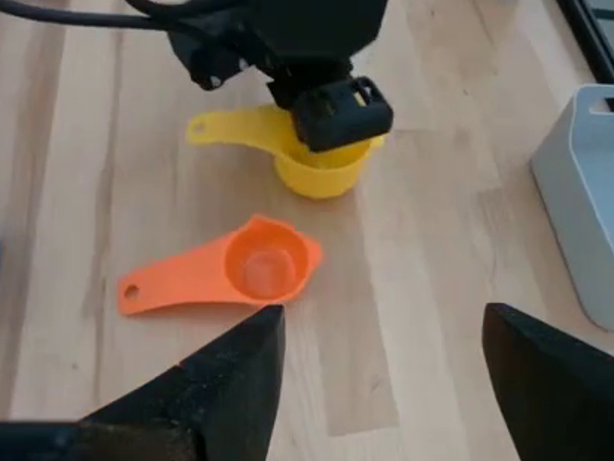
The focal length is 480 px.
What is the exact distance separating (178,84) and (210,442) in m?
0.406

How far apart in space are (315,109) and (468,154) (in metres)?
0.211

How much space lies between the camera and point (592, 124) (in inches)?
16.71

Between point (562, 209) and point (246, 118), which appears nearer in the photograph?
point (246, 118)

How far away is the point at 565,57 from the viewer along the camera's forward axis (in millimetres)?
527

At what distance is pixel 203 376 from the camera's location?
0.071m

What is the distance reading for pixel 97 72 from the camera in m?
0.419

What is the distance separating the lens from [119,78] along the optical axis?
419mm

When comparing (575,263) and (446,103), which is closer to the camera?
(575,263)

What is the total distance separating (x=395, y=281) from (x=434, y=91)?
209 mm

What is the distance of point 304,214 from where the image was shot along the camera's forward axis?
1.257 feet

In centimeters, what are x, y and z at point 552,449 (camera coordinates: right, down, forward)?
(4.0, 3.6, 7.5)

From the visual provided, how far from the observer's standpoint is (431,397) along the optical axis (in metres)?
0.328

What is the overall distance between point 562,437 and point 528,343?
0.016 meters

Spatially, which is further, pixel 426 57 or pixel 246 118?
pixel 426 57

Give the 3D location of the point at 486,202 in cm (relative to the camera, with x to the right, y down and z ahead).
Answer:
(15.7, -2.5, 41.5)

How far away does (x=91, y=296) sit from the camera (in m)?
0.330

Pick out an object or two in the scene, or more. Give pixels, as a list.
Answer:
- yellow cup (307, 157)
